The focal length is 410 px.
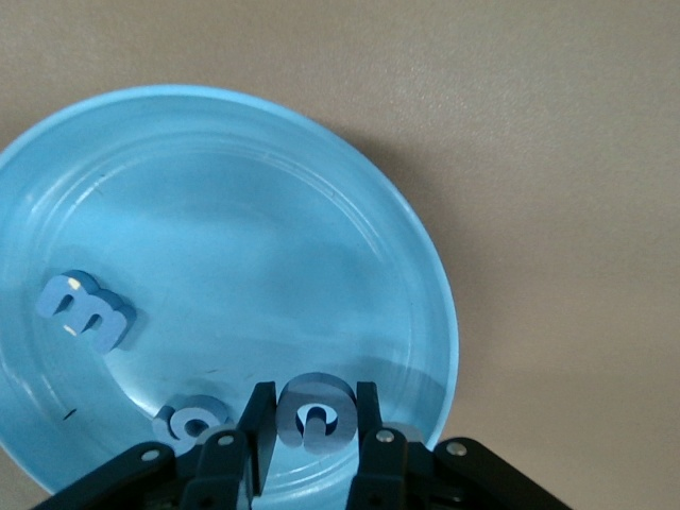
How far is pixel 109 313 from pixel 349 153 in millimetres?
122

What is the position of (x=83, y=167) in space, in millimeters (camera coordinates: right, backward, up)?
(-99, -155, 34)

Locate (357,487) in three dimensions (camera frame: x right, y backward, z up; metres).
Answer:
(0.003, -0.089, -0.050)

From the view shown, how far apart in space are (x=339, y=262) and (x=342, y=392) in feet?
0.17

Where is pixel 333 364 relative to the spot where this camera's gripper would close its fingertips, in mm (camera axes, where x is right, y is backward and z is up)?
(7, -15, 13)

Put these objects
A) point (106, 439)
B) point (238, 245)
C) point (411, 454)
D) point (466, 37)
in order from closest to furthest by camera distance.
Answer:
point (411, 454)
point (466, 37)
point (238, 245)
point (106, 439)

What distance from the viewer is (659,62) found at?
0.477ft

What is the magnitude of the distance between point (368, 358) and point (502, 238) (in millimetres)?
74

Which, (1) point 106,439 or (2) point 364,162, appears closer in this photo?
(2) point 364,162

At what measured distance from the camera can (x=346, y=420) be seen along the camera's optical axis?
0.481 ft

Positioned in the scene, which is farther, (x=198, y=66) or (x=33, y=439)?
(x=33, y=439)

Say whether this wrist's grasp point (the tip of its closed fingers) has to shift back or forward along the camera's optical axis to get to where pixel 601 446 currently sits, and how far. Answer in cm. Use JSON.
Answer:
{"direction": "forward", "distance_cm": 2.3}

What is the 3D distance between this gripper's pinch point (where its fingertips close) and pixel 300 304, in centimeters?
4.1

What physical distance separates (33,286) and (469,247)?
7.22 inches

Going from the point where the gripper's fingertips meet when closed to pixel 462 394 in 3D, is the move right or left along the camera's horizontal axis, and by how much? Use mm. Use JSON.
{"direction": "right", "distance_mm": 65}

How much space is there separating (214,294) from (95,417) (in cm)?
8.7

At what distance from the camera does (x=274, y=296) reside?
0.567 ft

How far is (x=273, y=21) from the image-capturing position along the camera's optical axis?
0.487 feet

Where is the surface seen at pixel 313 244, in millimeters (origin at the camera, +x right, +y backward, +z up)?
(-11, -166, 5)

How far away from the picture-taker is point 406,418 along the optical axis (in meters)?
0.17

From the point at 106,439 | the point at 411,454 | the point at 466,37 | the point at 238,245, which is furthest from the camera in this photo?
the point at 106,439

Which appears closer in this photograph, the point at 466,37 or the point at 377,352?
the point at 466,37

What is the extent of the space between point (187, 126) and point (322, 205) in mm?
57

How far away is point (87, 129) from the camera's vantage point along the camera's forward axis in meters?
0.14

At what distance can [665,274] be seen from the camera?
0.17 meters

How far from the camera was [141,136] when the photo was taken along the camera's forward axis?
150 mm

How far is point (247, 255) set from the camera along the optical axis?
169 mm
